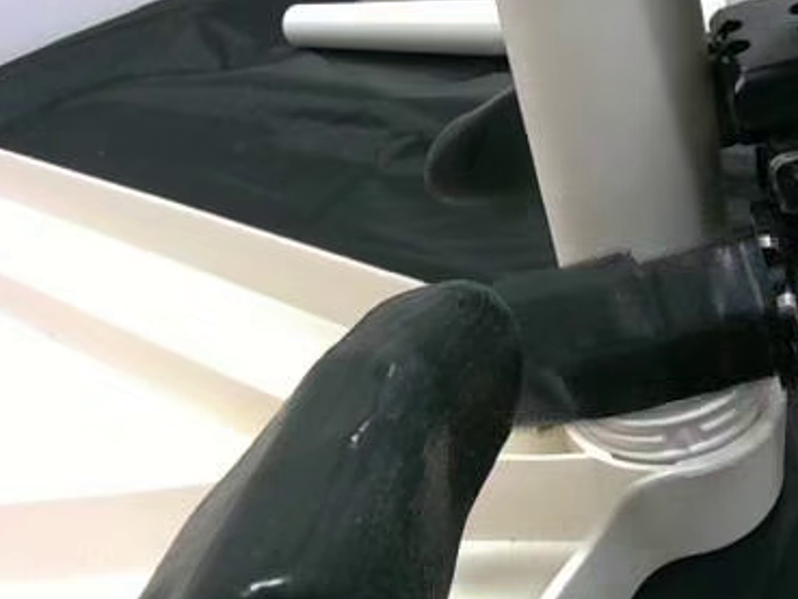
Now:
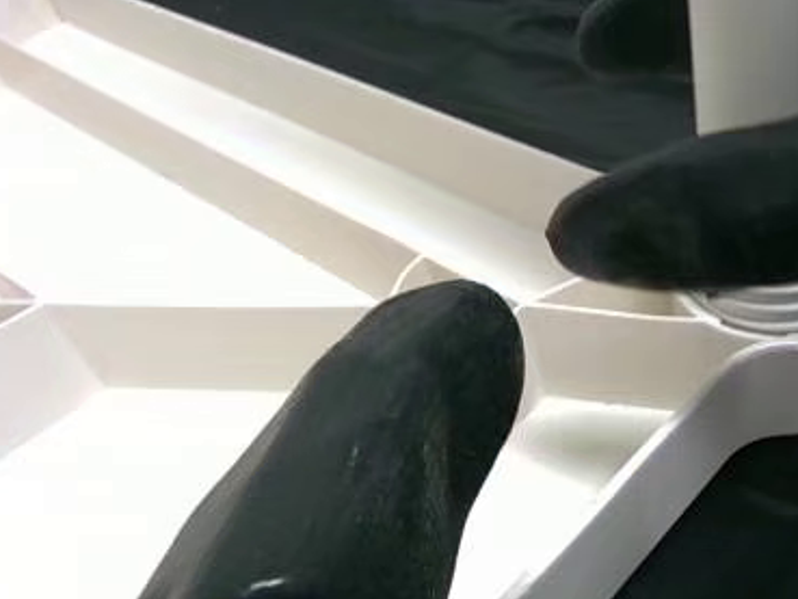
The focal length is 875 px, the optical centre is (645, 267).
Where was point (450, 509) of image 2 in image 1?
on the gripper
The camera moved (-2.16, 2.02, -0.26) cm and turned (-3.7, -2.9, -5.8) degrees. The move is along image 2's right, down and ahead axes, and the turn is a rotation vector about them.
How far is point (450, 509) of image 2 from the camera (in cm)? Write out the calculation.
In image 1: it moves with the camera, so can't triangulate
Depth: about 8.1 cm
